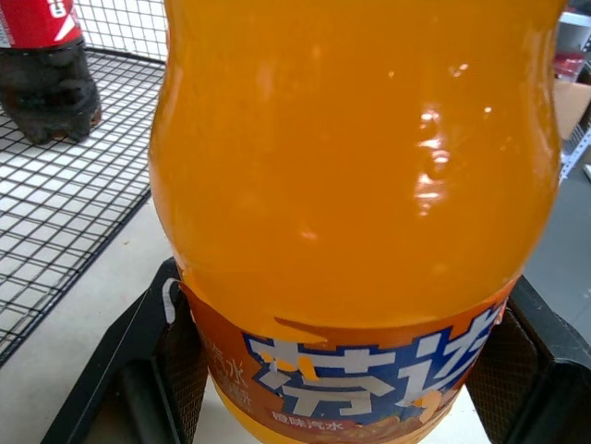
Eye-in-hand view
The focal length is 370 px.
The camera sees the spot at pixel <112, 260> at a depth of 18.9 cm.
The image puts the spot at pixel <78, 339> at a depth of 15.6 cm.
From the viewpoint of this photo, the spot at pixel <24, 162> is 23.8 cm away.
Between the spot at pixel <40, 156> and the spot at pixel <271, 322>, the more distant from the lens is the spot at pixel <40, 156>.
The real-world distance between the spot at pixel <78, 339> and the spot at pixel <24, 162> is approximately 15.0 cm.
